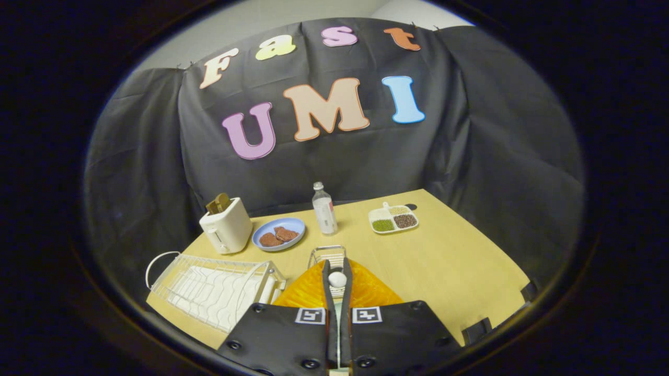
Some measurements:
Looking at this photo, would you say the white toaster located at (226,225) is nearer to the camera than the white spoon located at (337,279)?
No.
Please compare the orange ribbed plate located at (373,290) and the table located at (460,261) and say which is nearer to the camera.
orange ribbed plate
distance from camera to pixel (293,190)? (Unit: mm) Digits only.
839
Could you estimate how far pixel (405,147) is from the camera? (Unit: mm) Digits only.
747
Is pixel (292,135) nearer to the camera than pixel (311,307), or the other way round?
pixel (311,307)
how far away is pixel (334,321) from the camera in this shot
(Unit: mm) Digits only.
63
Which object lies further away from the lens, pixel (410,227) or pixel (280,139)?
pixel (280,139)
